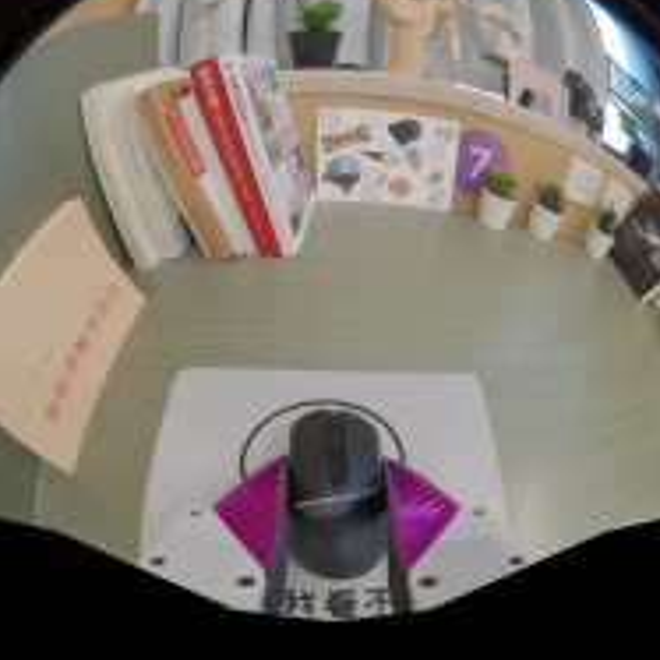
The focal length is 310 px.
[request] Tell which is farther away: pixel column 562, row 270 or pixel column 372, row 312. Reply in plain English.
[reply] As for pixel column 562, row 270 and pixel column 372, row 312, the farther away is pixel column 562, row 270.
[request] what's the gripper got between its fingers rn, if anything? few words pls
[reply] a black computer mouse
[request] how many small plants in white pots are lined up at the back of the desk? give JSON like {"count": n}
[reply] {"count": 3}
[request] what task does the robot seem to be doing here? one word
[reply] grasping
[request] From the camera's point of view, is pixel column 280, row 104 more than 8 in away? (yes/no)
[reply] yes
